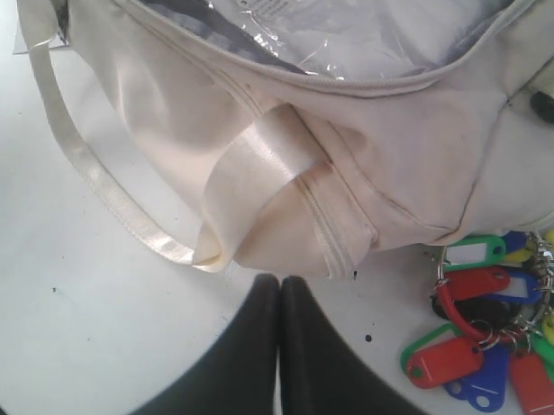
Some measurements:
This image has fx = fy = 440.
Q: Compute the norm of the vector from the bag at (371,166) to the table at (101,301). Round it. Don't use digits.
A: Twenty-three centimetres.
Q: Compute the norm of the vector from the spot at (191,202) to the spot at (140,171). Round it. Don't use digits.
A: Eight centimetres.
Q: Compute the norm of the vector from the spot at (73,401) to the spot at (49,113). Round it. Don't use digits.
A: Twenty-two centimetres.
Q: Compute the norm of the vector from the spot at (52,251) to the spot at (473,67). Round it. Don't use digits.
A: Thirty-one centimetres.
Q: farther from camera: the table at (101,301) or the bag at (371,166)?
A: The table.
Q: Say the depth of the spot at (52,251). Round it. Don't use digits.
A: Thirty-four centimetres.
